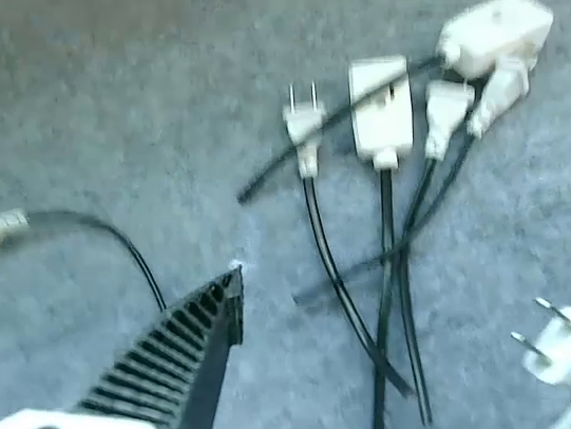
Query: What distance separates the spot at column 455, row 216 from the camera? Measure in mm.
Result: 237 millimetres
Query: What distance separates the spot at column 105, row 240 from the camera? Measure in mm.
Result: 271 millimetres
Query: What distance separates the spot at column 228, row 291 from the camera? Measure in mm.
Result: 114 millimetres
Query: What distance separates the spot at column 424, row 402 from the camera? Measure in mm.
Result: 208 millimetres
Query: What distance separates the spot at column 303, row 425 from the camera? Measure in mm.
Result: 219 millimetres
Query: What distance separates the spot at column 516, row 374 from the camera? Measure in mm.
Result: 210 millimetres
